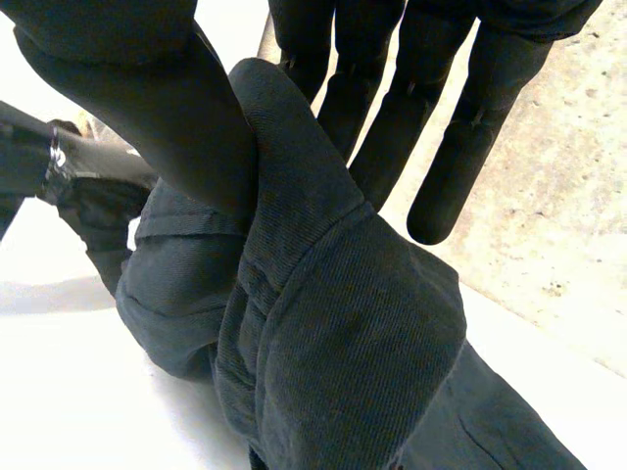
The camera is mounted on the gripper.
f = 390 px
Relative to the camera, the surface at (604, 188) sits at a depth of 56.1 cm.
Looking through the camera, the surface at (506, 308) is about 65.8 cm away.
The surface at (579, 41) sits 56.2 cm from the camera.
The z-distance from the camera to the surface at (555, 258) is 60.6 cm.
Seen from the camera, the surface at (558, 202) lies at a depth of 59.7 cm.
